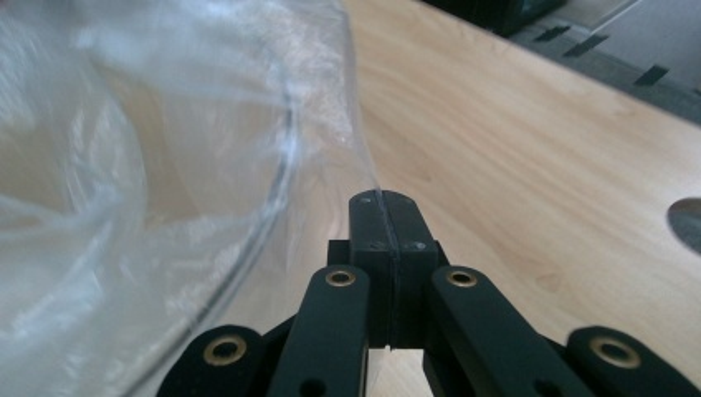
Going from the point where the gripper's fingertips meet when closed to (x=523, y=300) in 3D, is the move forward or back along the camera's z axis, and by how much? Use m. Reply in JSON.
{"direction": "forward", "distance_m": 0.102}

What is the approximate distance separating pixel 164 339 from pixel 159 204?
112 mm

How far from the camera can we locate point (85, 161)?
315 millimetres

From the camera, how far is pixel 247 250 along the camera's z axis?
25.3 centimetres

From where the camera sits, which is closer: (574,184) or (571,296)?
(571,296)

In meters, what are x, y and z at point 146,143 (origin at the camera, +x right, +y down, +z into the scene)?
(-0.186, -0.050, 0.327)

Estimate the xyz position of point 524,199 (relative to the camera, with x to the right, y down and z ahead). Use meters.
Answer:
(0.125, 0.001, 0.256)

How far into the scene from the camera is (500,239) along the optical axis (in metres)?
0.239

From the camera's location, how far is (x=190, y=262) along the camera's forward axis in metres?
0.252

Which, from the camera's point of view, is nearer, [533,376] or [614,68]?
[533,376]

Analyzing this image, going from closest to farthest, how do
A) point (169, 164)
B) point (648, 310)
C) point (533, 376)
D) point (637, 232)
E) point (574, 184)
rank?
1. point (533, 376)
2. point (648, 310)
3. point (637, 232)
4. point (574, 184)
5. point (169, 164)

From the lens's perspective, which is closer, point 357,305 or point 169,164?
point 357,305

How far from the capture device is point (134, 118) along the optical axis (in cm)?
34.2

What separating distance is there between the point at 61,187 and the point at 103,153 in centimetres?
4.3

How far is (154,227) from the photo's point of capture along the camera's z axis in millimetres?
273

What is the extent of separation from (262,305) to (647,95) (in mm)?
1483

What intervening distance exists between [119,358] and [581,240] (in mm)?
300

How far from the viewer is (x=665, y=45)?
133.4 centimetres

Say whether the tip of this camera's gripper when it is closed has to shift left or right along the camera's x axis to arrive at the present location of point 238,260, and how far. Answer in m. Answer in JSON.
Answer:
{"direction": "left", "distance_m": 0.086}

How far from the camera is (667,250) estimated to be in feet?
0.732

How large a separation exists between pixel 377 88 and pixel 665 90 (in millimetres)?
1367

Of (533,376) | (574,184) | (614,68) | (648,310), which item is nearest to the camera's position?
(533,376)

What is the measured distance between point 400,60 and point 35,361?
37.3cm

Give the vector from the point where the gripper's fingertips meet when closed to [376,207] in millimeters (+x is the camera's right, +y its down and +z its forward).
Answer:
(-1, -4, -4)

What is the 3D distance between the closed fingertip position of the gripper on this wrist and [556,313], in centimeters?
15.9

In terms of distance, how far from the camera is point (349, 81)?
0.352 meters

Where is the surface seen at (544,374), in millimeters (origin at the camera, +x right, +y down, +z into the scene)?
(26, 23, 47)
